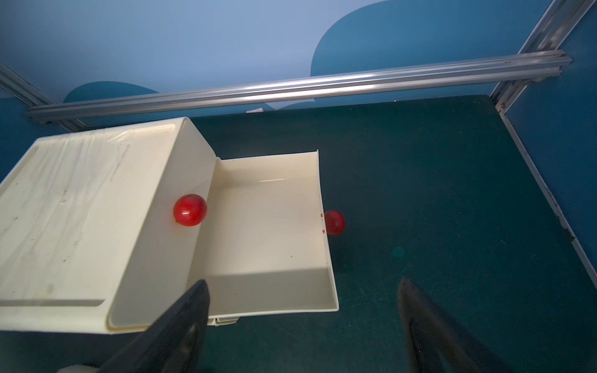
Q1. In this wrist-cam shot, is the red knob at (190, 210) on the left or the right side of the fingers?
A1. left

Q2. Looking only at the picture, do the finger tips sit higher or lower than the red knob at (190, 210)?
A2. lower

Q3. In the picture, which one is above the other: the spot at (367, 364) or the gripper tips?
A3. the gripper tips

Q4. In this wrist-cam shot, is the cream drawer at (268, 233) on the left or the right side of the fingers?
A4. left

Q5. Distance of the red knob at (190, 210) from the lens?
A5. 21.6 centimetres

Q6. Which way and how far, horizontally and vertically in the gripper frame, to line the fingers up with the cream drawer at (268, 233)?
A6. left by 4.5 centimetres / down by 11.6 centimetres

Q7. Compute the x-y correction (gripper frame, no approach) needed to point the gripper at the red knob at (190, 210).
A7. left by 11.4 centimetres / down by 3.8 centimetres

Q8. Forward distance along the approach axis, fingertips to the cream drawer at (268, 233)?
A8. 17.3 centimetres

